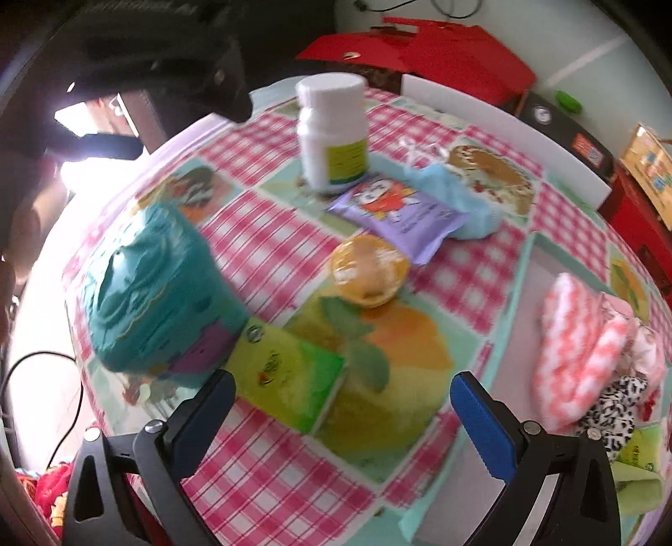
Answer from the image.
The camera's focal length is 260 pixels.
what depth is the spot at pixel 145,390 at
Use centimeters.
~14.5 centimeters
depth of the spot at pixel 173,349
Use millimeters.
~101 millimeters
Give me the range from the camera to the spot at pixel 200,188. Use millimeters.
~231 millimeters
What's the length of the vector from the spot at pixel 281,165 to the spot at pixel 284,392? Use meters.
~0.223 meters
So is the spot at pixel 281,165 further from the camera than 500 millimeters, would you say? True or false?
false
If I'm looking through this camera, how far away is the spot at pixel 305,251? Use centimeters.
~19.2 centimeters
